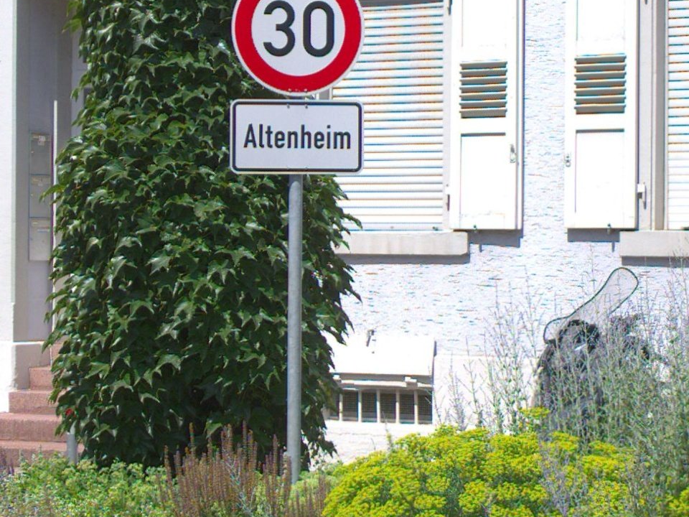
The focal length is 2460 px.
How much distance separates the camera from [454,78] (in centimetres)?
1710

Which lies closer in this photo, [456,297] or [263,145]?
[263,145]

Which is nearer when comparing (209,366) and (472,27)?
(209,366)

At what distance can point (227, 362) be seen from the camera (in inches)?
458

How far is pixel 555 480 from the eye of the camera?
28.2 ft

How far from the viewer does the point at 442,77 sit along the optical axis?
1712cm

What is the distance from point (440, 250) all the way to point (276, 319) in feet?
17.9

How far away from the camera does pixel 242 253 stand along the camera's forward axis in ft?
37.6

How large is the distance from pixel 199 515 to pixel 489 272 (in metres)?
6.58

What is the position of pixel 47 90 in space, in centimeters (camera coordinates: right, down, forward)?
(-229, -129, 1891)

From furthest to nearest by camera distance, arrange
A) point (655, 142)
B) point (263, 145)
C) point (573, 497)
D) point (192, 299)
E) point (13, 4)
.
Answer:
1. point (13, 4)
2. point (655, 142)
3. point (192, 299)
4. point (263, 145)
5. point (573, 497)

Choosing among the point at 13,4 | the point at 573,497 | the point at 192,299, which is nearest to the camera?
the point at 573,497

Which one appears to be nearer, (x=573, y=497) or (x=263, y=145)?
(x=573, y=497)

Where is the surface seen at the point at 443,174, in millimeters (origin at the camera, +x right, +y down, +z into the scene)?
(685, -577, 17165)

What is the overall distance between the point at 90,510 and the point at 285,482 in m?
1.63

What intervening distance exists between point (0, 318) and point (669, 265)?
18.3 feet

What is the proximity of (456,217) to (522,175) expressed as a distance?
0.72 meters

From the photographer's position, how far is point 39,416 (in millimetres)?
18543

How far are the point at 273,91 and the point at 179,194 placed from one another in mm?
909

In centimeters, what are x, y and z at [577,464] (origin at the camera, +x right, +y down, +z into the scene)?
(83, 74, 886)

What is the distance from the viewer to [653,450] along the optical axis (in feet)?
32.0

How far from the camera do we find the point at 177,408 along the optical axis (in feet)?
39.0

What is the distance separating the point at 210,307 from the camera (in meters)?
11.5
